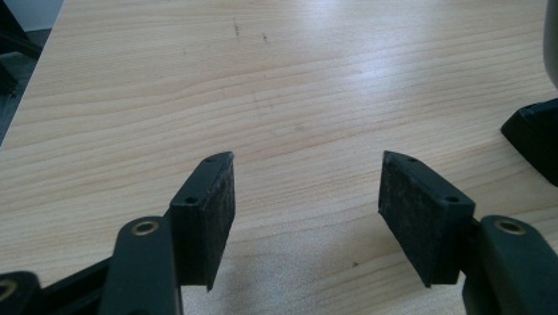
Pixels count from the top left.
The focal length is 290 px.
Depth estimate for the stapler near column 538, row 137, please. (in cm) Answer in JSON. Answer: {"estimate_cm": 14.8}
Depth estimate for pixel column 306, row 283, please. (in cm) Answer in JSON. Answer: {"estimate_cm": 12.0}
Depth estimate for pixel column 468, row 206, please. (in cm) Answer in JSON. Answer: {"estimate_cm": 6.9}
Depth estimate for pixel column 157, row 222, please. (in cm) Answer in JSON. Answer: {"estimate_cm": 6.8}
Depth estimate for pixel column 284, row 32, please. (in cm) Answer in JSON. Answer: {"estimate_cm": 23.9}
